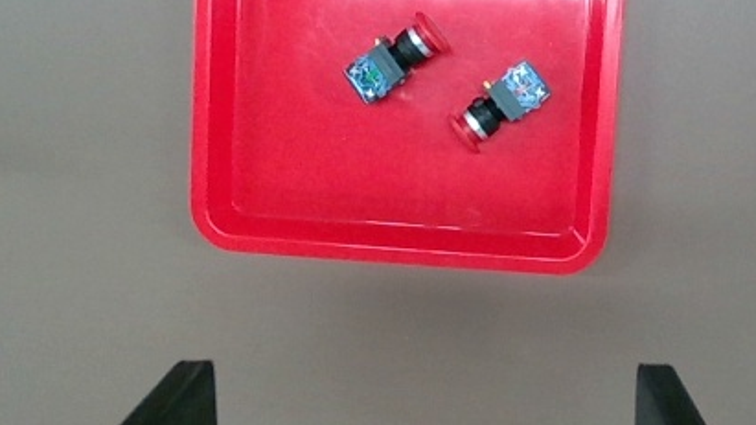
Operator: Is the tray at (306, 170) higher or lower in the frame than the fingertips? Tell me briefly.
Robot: The tray at (306, 170) is higher in the frame.
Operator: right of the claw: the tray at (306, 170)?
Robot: No
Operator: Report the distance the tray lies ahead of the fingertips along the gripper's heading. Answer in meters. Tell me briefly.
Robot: Roughly 0.428 m.
